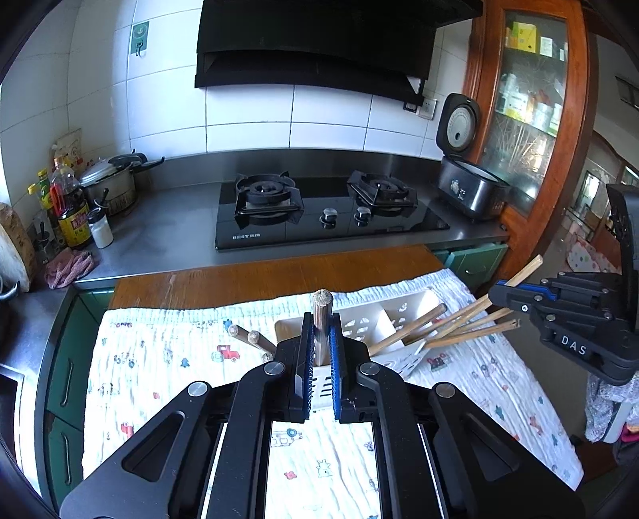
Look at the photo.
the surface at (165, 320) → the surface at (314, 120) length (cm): 86.0
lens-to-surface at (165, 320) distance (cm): 36.2
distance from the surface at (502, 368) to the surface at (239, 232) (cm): 68.0
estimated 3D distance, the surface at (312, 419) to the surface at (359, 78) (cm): 101.7
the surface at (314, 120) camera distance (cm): 86.5
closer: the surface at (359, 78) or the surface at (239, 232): surface at (239, 232)
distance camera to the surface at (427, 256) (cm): 60.4
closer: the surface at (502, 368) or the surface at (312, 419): surface at (312, 419)
